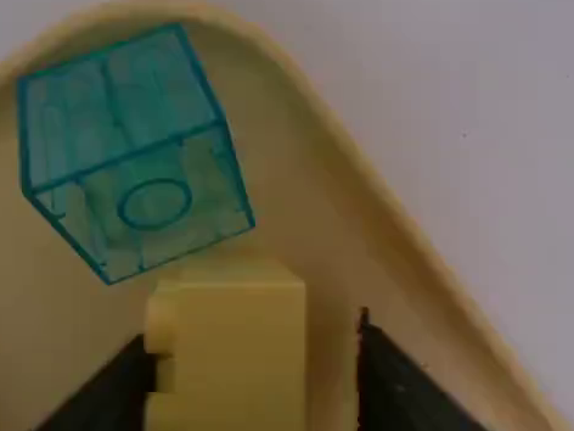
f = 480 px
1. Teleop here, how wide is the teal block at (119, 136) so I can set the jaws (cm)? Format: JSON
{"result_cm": 3.3}
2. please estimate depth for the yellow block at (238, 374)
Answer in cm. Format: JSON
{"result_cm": 7.1}
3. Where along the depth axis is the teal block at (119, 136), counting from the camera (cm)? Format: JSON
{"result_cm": 7.6}
